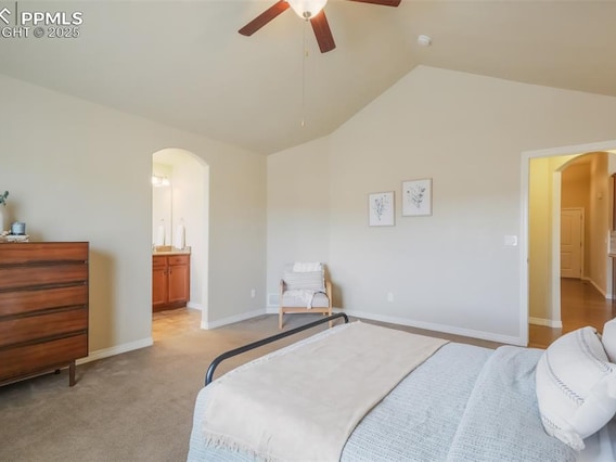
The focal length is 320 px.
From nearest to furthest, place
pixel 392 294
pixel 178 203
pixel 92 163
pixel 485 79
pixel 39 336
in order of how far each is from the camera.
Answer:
pixel 39 336, pixel 92 163, pixel 485 79, pixel 392 294, pixel 178 203

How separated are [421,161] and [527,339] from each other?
8.04ft

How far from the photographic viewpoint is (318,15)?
212cm

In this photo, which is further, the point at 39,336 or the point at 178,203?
the point at 178,203

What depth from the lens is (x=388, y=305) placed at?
4632 mm

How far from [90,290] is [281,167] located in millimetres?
3225

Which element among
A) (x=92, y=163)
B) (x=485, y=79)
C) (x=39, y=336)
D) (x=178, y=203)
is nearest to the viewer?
(x=39, y=336)

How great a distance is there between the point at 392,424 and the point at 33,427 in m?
2.34

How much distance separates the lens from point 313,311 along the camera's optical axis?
169 inches

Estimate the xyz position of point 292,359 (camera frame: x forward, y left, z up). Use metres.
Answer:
(1.68, 0.09, -0.68)

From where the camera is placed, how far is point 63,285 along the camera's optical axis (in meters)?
2.52

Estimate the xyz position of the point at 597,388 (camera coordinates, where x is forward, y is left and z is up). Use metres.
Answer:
(1.03, -0.89, -0.49)

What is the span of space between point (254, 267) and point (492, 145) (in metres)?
3.59

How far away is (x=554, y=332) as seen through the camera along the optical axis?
164 inches

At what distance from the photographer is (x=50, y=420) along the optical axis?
209 cm

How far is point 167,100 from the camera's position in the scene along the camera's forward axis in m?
3.30

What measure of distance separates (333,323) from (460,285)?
5.50ft

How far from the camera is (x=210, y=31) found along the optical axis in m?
2.67

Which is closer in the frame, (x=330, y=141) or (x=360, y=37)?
(x=360, y=37)

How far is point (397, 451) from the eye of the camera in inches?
40.0

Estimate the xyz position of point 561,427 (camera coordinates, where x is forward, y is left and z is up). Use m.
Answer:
(1.04, -0.79, -0.62)

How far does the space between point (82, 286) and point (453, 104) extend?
451 centimetres
